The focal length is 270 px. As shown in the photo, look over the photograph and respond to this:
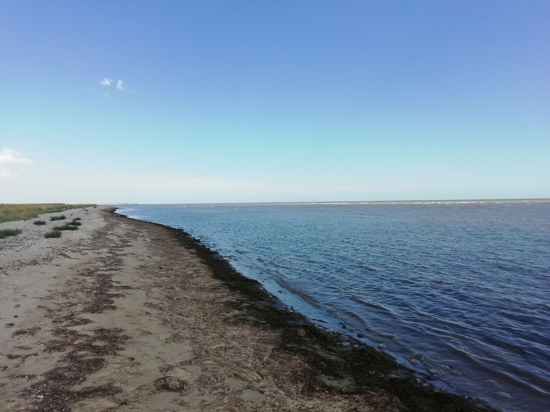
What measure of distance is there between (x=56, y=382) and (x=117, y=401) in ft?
4.80

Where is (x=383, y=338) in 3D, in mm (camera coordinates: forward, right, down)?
(9820, 3890, 4748)

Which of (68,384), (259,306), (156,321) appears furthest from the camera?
(259,306)

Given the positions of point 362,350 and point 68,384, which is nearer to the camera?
point 68,384

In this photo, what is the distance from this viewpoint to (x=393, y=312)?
12039mm

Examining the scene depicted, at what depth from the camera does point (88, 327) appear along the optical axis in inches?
318

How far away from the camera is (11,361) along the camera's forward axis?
231 inches

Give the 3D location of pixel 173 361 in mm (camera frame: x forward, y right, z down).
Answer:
(6770, -2522, 3851)

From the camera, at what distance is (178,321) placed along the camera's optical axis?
373 inches

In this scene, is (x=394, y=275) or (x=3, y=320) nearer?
(x=3, y=320)

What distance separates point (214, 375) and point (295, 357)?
2402 millimetres

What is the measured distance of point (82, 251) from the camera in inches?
749

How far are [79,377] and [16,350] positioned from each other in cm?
212

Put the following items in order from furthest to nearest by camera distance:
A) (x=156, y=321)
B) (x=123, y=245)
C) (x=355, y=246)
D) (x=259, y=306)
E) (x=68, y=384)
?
(x=355, y=246), (x=123, y=245), (x=259, y=306), (x=156, y=321), (x=68, y=384)

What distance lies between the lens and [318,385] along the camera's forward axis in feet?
20.9

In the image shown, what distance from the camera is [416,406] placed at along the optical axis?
6.09 metres

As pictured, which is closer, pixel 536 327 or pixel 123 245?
pixel 536 327

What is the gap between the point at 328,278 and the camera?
685 inches

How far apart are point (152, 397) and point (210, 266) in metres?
14.0

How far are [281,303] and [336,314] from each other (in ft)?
8.58

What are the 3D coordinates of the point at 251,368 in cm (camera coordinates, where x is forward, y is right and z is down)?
(686, -58, 407)

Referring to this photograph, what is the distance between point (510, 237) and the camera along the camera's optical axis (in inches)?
1258

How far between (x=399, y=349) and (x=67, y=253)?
19.5 m
